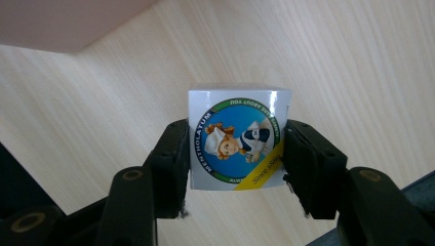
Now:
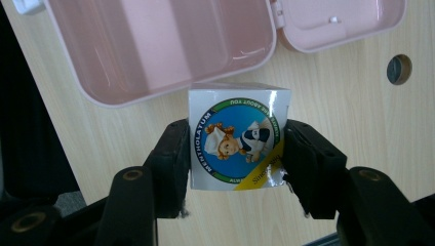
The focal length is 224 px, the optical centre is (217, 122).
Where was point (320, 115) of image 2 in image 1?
[357, 13]
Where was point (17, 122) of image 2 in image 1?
out of view
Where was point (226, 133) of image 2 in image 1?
moved
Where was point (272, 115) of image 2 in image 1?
moved
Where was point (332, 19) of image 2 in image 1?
out of view
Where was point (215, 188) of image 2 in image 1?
moved
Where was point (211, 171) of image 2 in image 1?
moved
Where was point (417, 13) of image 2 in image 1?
out of view
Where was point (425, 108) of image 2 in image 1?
out of view
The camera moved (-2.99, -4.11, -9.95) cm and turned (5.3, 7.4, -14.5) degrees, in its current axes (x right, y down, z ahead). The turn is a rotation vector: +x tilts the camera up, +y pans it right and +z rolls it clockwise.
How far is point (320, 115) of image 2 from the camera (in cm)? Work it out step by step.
In image 1: (357, 13)
Lens distortion: small
Corrected for the turn = (357, 13) rotated by (-5.3, -7.4, 14.5) degrees = (334, 75)
Parallax in y = 75 - 115 = -40 px
Pixels from centre = 75 - 122 = -47 px
Depth = (focal length * move down - pixels from centre * move ahead) / parallax = (224 * (-4.11) - (-47) * (-9.95)) / (-40) = (-920.64 - 467.65) / (-40) = -1388.29 / (-40) = 34.7 cm
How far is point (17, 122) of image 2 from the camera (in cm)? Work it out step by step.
In image 1: out of view, so can't triangulate
Depth ≈ 32.0 cm
